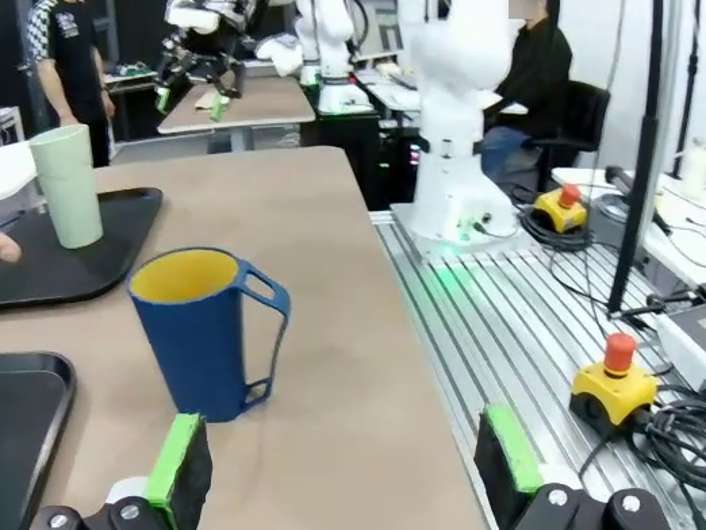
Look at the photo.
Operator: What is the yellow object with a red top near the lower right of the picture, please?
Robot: It appears to be an emergency stop button.
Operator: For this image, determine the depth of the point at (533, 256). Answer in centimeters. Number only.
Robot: 87.4
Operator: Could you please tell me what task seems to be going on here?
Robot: Picking up or moving cups.
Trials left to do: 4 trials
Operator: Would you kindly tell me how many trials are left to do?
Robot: There are 4 trials left to do.
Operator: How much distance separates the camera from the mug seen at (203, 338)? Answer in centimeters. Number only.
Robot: 30.3
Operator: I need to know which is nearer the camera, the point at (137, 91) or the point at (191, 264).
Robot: point at (191, 264)
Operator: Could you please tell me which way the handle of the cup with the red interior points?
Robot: The cup with the handle actually has a yellow interior rather than a red one, and its handle points to the right.
